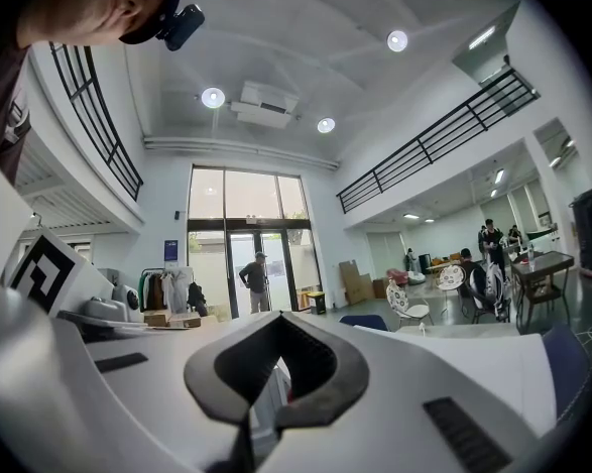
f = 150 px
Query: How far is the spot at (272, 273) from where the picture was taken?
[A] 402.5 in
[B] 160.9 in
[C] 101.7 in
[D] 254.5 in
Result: B
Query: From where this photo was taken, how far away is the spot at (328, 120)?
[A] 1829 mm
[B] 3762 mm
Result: B
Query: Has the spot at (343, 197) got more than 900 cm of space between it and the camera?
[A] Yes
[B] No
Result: B
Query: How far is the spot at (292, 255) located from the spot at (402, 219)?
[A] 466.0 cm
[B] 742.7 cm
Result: A
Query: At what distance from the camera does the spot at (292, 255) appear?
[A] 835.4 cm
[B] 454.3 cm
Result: B
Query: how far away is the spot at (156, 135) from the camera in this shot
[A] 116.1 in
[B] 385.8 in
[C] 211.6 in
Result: A
